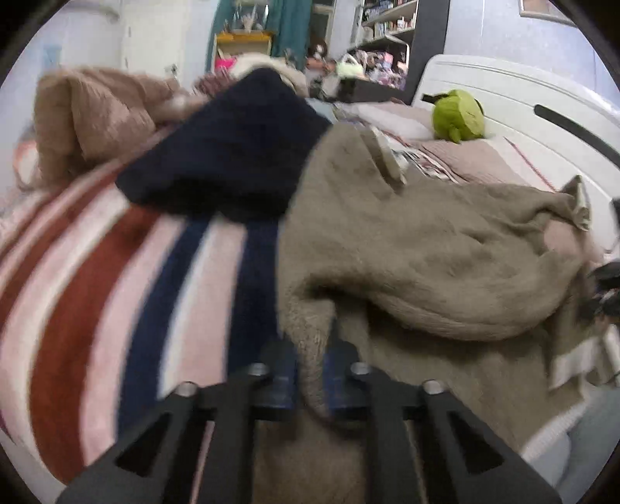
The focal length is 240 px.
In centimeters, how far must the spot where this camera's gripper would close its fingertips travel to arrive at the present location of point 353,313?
2.9

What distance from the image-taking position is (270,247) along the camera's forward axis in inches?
8.44

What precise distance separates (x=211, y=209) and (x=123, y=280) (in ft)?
0.393

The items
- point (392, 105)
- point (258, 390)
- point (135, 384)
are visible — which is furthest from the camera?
point (392, 105)

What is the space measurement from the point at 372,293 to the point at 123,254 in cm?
22.0

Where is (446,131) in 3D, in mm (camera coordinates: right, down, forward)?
(487, -459, 642)

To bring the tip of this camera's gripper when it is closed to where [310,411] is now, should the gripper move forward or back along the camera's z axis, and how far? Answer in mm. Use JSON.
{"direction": "back", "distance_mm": 30}

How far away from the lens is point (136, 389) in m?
0.098

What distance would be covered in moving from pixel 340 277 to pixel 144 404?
0.458 feet

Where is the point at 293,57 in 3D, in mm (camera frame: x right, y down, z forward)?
(-175, -2290, 1940)

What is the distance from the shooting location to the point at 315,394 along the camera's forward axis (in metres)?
0.094

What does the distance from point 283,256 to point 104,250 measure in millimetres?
191

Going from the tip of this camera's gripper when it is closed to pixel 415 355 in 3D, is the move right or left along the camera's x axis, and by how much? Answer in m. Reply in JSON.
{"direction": "right", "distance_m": 0.069}

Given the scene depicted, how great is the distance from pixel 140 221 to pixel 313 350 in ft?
0.782

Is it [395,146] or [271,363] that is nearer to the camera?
[271,363]

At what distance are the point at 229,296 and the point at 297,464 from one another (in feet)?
0.401

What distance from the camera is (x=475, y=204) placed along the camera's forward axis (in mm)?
367

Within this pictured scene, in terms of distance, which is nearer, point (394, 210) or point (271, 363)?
point (271, 363)

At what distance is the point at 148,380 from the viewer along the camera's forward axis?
10.5 cm

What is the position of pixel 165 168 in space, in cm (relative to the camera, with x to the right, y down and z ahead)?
(-16.8, -10.9, 22.7)

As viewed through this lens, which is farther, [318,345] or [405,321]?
[405,321]

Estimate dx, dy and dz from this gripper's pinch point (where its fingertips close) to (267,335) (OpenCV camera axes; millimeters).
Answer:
(-26, 13, 16)

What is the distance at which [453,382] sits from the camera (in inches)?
4.69

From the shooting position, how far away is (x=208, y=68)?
6.247 feet

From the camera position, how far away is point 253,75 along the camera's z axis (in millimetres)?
263

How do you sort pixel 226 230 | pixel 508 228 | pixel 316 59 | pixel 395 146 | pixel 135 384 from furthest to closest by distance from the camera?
pixel 316 59
pixel 395 146
pixel 508 228
pixel 226 230
pixel 135 384

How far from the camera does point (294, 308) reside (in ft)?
0.410
